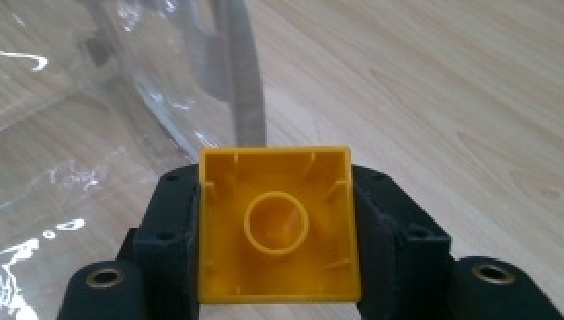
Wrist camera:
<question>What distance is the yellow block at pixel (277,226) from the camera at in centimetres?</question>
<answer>10.1</answer>
